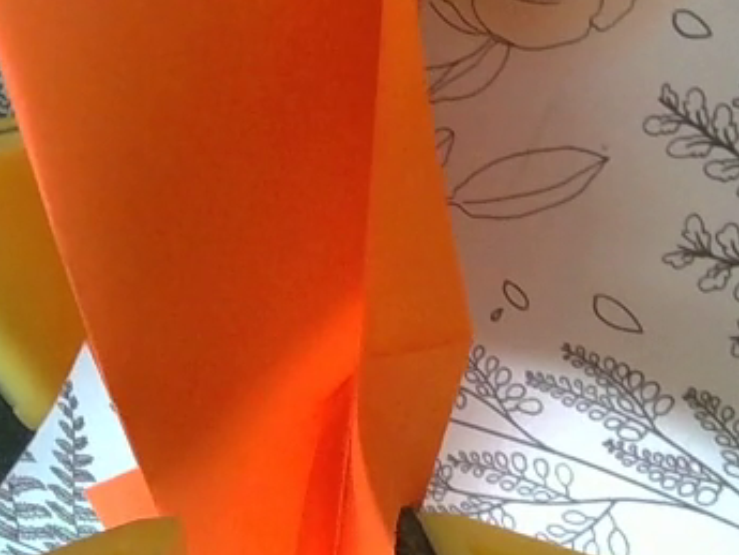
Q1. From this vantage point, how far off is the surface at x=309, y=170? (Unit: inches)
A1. about 3.9 inches

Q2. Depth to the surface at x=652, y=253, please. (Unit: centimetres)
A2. about 10.9 centimetres

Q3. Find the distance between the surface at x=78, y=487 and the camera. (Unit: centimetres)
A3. about 16.5 centimetres

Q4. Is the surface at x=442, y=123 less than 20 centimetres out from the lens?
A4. yes

